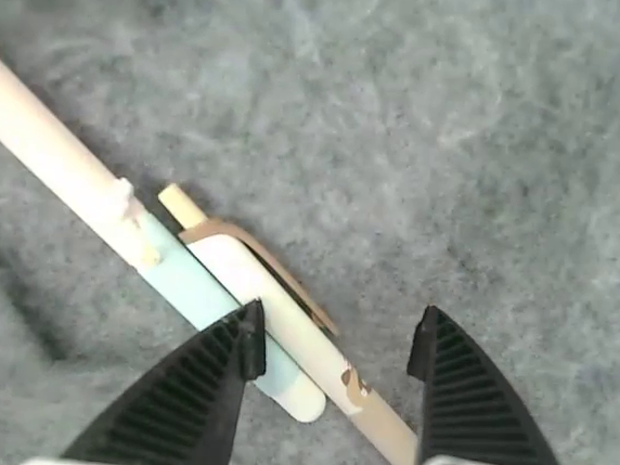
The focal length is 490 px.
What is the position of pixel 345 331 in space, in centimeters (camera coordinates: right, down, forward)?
(1.0, 2.8, 13.9)

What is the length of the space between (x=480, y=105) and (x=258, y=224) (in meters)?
0.067

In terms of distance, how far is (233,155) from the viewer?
0.124 metres

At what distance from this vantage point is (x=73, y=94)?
0.379 ft

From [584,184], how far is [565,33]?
4.2 cm

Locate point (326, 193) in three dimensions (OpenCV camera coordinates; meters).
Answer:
(0.004, -0.010, 0.129)

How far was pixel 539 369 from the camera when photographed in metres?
0.152

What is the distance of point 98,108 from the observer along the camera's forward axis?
0.384ft

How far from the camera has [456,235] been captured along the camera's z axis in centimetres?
13.8

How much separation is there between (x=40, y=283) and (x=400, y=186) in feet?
0.316

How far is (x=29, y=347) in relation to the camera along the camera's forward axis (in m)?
0.126

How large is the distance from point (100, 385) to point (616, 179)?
15.5cm

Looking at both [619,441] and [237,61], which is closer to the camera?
[237,61]

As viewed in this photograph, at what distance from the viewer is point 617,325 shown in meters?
0.152

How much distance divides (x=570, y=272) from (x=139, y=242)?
0.122m

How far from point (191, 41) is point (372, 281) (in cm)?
7.7

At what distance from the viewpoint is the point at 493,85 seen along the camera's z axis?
13.0 centimetres

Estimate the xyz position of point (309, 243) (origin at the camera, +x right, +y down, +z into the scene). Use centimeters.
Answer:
(0.0, 0.3, 13.2)

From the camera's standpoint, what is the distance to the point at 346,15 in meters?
0.121
